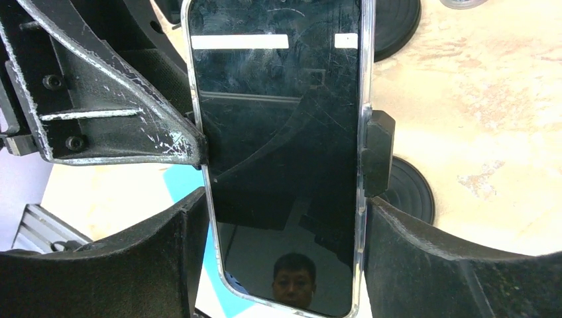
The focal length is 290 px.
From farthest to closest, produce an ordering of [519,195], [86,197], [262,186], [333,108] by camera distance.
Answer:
[86,197]
[519,195]
[262,186]
[333,108]

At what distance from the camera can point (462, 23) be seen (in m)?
0.30

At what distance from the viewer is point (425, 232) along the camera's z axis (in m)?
0.09

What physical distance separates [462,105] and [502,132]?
0.04 metres

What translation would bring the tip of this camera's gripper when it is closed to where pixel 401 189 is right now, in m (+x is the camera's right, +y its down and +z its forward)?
(0.116, 0.010, 0.136)

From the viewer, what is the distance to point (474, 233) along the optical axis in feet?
0.87

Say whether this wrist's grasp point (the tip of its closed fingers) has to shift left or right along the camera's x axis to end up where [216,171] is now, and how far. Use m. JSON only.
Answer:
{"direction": "left", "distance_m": 0.030}

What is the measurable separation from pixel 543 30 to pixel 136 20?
0.34 metres

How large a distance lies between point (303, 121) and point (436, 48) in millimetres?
273

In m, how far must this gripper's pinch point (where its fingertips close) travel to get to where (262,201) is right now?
0.02

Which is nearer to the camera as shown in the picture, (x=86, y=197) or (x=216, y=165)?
(x=216, y=165)

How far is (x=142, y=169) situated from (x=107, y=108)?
39.1 cm

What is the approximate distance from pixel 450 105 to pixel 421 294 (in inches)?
10.60

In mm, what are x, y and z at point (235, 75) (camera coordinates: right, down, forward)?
(-20, -35, 113)

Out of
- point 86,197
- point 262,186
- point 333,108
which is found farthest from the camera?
point 86,197

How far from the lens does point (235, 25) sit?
0.11 m

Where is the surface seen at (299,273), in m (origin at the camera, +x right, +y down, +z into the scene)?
(0.006, 0.051, 0.133)

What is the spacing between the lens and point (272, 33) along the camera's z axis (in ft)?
0.34

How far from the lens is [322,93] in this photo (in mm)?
104

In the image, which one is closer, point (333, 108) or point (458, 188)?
point (333, 108)

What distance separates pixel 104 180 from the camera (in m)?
0.52

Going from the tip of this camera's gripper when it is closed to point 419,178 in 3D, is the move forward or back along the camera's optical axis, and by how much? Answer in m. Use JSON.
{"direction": "forward", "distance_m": 0.130}

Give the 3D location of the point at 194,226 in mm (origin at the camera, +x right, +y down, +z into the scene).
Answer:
(-37, 25, 116)

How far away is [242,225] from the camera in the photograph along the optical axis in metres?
0.14

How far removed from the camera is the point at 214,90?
0.385 feet

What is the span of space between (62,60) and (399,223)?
0.16 m

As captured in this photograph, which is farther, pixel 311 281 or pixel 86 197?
pixel 86 197
